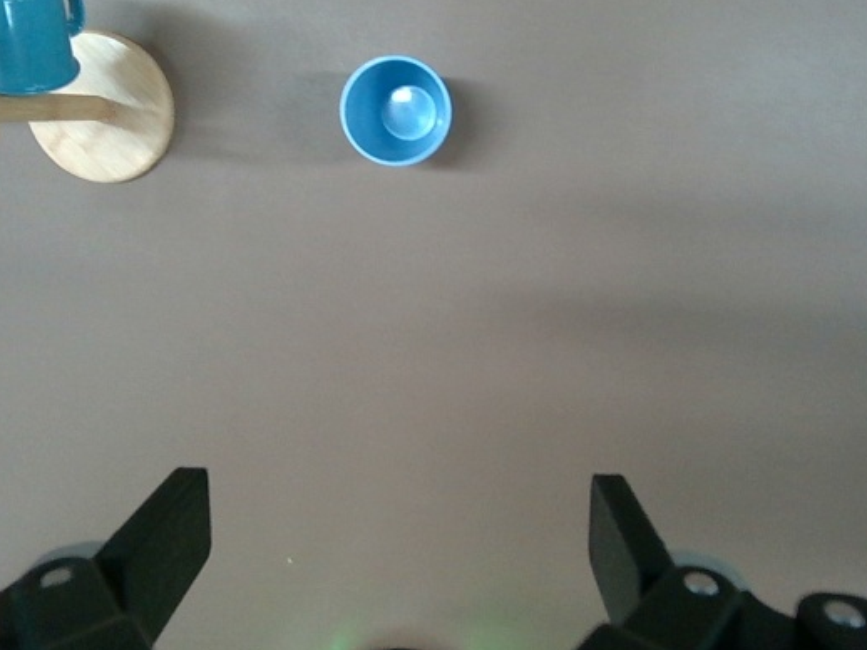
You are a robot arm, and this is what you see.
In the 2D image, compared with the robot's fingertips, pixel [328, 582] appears lower.
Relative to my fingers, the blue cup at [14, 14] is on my left.
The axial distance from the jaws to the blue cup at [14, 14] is 26.9cm.
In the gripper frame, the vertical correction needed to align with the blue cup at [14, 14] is 20.1cm up.
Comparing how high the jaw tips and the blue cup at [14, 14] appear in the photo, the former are lower.
